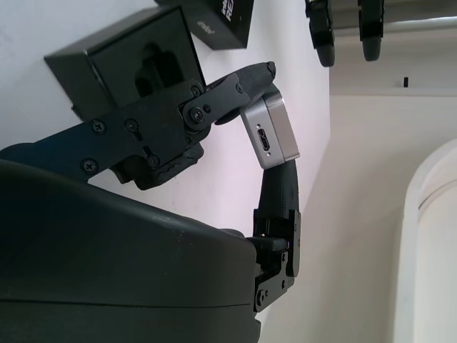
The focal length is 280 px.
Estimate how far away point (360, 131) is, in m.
1.03
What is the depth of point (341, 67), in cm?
132.1
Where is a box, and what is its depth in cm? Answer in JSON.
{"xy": [141, 55], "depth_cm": 16.9}
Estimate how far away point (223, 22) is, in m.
0.24
